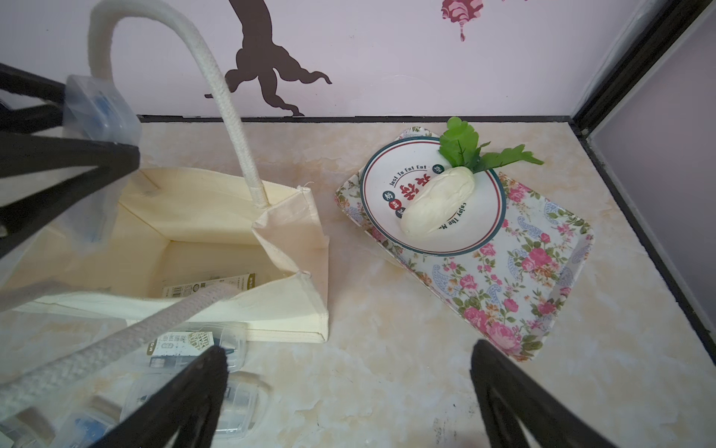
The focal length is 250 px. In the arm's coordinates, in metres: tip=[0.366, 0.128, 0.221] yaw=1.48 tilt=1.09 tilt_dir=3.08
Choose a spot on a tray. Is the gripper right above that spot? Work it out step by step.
Tray: pixel (503, 302)
Going straight down, the gripper lands at: (361, 392)
Offset right in the image ≈ 0.173 m
Offset up in the image ≈ 0.085 m
Image right, in the arm's axes = (cos(yaw), sin(yaw)) = (cos(1.48), sin(1.48)) = (0.091, 0.996)
Image up, in the arm's axes = (-sin(yaw), cos(yaw)) = (-0.996, 0.091)
Move = offset right × image right + offset up × image up = 0.173 × (0.091, 0.996) + 0.085 × (-0.996, 0.091) = (-0.069, 0.180) m
New position = tip + move = (0.366, 0.128) + (-0.069, 0.180) = (0.297, 0.308) m
Distance to move = √((-0.069)² + 0.180²) = 0.193 m
Lined up (within 0.02 m)? 0.193 ≥ 0.02, so no
